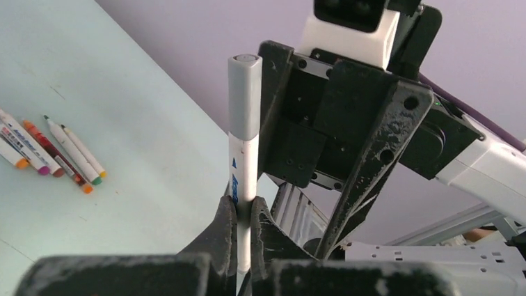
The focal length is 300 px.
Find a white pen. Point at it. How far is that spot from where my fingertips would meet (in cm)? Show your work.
Where the fingertips would meet: pixel (245, 203), depth ≈ 14.9 cm
White pen: pixel (58, 134), depth ≈ 37.7 cm
Ahead = object depth - fingertip depth = 37.7 - 14.9 = 22.8 cm
Right of the fingertips ≈ -24.1 cm
Down from the fingertips ≈ -6.1 cm
Total distance = √(ahead² + right² + down²) = √(22.8² + (-24.1)² + (-6.1)²) = 33.7 cm
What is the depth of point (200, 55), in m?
0.64
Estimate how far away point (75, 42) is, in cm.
49.6
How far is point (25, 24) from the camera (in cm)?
44.5
